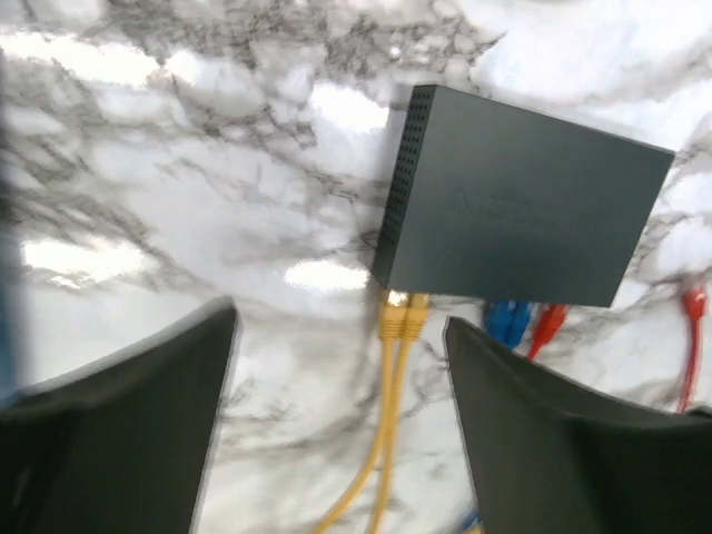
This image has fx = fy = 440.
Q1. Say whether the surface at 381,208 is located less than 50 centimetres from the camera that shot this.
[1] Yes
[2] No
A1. [1]

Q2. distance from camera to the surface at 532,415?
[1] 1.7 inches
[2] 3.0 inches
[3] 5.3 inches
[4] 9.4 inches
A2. [2]

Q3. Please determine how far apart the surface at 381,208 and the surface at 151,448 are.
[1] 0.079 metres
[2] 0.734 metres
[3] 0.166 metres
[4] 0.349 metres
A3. [3]

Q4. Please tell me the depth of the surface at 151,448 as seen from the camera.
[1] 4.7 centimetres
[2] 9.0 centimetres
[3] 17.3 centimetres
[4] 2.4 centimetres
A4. [2]

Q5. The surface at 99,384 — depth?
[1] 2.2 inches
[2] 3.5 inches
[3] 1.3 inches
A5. [2]

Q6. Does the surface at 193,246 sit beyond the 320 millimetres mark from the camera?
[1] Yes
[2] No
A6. [2]

